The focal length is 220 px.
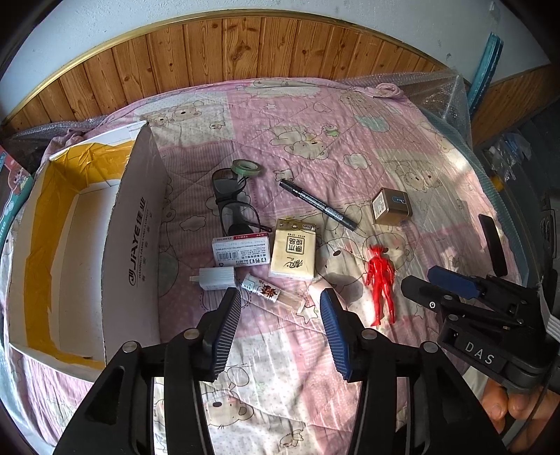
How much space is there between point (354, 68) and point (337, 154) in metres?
0.391

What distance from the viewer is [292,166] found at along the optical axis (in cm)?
35.4

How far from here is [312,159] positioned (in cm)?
37.3

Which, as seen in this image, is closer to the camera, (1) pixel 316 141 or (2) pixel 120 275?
(2) pixel 120 275

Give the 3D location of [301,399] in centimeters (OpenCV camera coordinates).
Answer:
(2.6, 19.8, 20.8)

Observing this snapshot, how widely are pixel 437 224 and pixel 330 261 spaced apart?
0.856 ft

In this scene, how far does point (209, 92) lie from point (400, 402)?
0.742m

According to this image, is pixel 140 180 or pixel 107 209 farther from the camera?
pixel 107 209

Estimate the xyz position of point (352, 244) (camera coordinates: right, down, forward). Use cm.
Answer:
(10.8, 1.1, 30.7)

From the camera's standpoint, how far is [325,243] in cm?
30.4

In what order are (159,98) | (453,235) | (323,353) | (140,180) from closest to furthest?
(140,180) < (323,353) < (453,235) < (159,98)

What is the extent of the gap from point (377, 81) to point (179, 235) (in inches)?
28.73

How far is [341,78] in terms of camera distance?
20.39 inches

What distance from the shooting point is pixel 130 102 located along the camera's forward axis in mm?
392

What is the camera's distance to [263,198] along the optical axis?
32.2cm

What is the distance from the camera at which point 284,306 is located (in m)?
0.260

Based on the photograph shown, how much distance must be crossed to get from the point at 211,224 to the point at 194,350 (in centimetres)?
24.3

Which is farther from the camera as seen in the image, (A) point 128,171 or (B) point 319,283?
(B) point 319,283

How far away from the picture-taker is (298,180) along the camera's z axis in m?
0.347

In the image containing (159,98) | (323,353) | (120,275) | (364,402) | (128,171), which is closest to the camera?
(364,402)

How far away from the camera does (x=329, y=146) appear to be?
38.8 centimetres

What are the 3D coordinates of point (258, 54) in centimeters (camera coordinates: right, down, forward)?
(-5.6, -47.0, 40.2)

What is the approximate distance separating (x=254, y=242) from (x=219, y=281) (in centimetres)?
6.2
